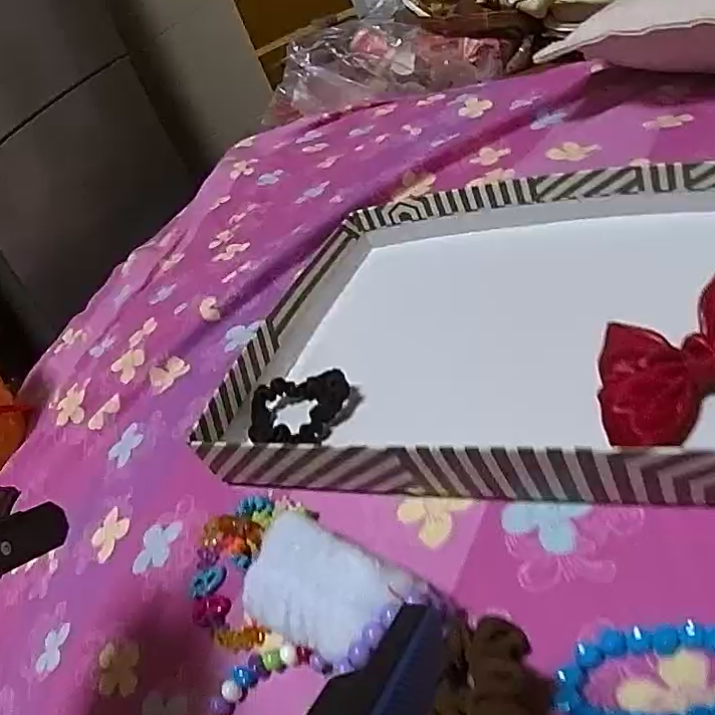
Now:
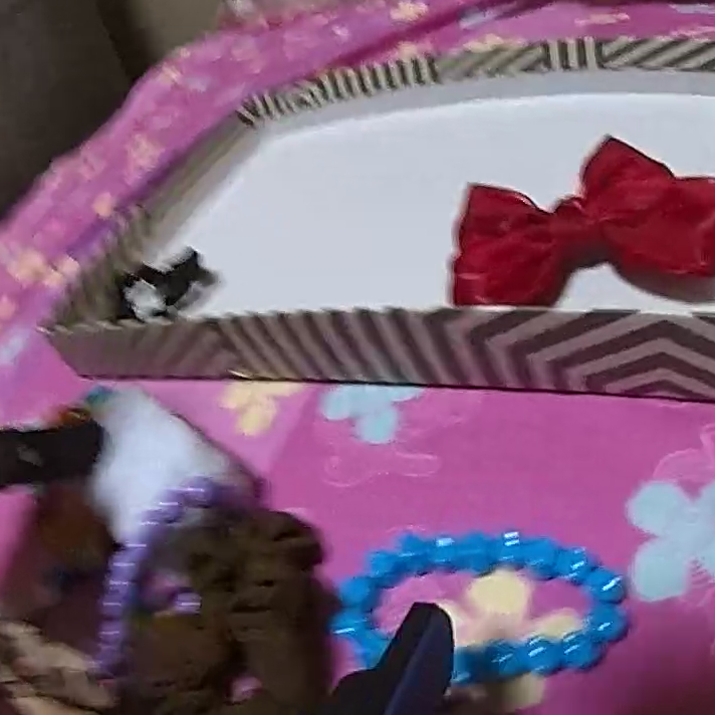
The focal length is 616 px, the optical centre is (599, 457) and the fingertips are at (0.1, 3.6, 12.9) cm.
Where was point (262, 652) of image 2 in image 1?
out of view
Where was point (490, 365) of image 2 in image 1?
[654, 488]
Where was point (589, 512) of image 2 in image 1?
out of view
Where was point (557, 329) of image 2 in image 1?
out of view
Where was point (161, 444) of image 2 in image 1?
[344, 558]
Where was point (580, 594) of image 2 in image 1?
out of view
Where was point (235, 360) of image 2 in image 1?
[411, 479]
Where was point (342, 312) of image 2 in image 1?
[533, 451]
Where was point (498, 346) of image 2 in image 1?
[665, 477]
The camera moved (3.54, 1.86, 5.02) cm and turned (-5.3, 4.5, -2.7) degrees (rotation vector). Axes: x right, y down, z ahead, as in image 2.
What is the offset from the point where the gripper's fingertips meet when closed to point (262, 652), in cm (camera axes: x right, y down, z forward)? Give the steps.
Match in image 1: out of view, so can't triangulate
Depth: about 13.1 cm
Right of the camera: about -8.4 cm
Down from the camera: about 4.8 cm
From the fingertips = (right, down, depth) - fingertips = (-8.4, 4.8, 13.1) - (0.1, 3.6, 12.9) = (-8.5, 1.2, 0.2) cm
Between the fingers? no
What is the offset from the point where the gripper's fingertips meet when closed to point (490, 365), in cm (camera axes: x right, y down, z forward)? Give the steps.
Match in image 1: (654, 488)
Lens distortion: small
Corrected for the turn = (654, 488) rotated by (5.3, -4.5, 2.7) degrees = (605, 432)
Parallax in x = 605 - 490 = 115 px
Pixels from centre = 605 - 599 = 6 px
Depth = (focal length * move right - pixels from centre * move ahead) / parallax = (616 * 3.54 - 6 * 5.02) / 115 = (2180.64 - 30.12) / 115 = 2150.52 / 115 = 18.7 cm
Right of the camera = (x - centre x) * depth / focal length = (490 - 599) * 18.7 / 616 = -3.3 cm
Down from the camera = (y - centre y) * depth / focal length = (365 - 457) * 18.7 / 616 = -2.8 cm
From the fingertips = (right, down, depth) - fingertips = (-3.3, -2.8, 18.7) - (0.1, 3.6, 12.9) = (-3.4, -6.4, 5.8) cm
Between the fingers? no
